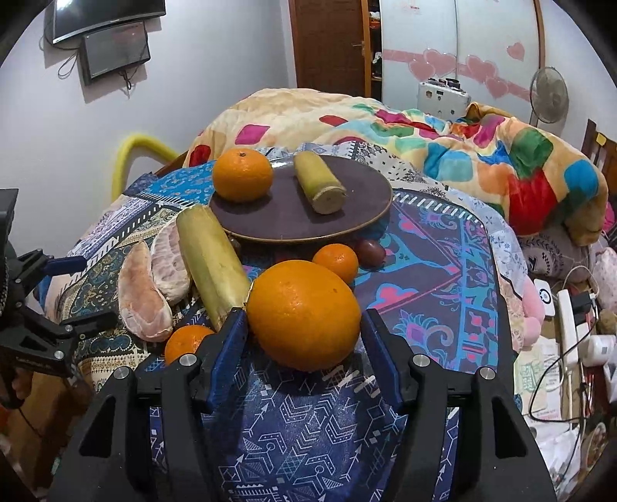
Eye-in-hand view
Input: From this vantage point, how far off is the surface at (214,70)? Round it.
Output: 51 inches, roughly.
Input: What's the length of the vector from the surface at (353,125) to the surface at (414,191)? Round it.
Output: Around 13 inches, point to point.
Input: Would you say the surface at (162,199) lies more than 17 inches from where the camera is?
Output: No.
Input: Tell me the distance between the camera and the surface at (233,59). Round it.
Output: Estimated at 55 inches.
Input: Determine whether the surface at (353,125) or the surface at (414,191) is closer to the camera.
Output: That's the surface at (414,191).
